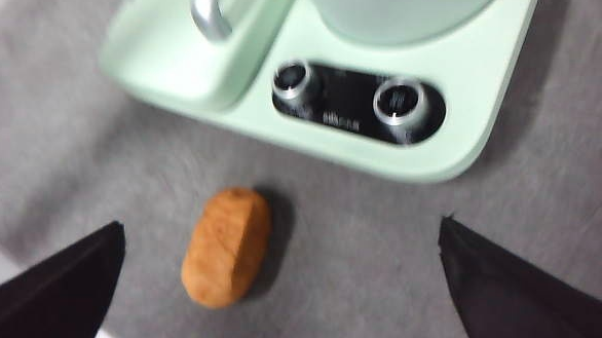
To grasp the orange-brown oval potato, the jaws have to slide left.
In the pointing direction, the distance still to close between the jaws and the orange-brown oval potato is 17.9 cm.
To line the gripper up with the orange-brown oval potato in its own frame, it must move 13.8 cm down.
